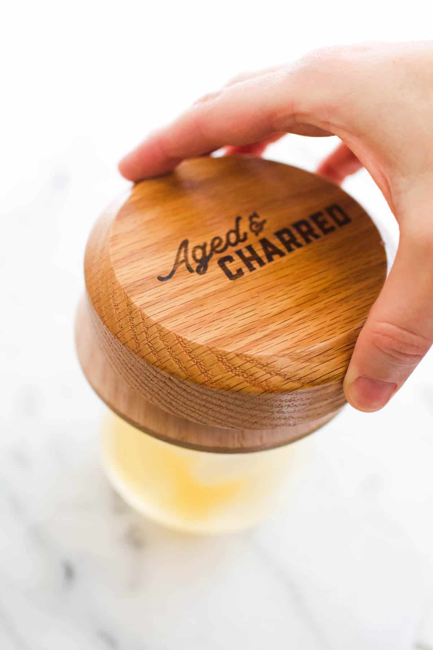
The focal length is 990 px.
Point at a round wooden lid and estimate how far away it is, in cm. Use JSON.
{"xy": [229, 299], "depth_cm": 32.0}
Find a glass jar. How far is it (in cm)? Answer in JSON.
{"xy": [198, 479], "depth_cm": 39.5}
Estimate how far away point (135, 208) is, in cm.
34.7
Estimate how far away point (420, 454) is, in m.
0.461
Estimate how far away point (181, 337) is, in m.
0.306
